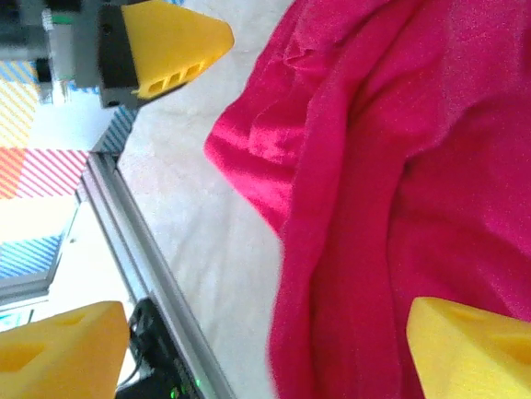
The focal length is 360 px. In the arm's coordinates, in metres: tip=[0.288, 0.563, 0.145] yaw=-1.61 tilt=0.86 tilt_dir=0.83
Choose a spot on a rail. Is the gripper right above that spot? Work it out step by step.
Rail: pixel (144, 264)
Spot straight below the gripper: (406, 265)
Error right in the picture ≈ -0.293 m
Error up in the picture ≈ -0.038 m
Picture right, in the arm's axes = (cos(yaw), sin(yaw)) = (cos(-1.61), sin(-1.61)) = (-0.039, -0.999)
Picture up, in the arm's axes = (-sin(yaw), cos(yaw)) = (0.999, -0.039)
Move = error right × picture right + error up × picture up = -0.293 × (-0.039, -0.999) + (-0.038) × (0.999, -0.039) = (-0.027, 0.294) m
Target = tip + move = (0.288, 0.563) + (-0.027, 0.294) = (0.261, 0.857) m
Length of the move = √((-0.027)² + 0.294²) = 0.295 m
Lined up (within 0.02 m)? 0.295 ≥ 0.02, so no
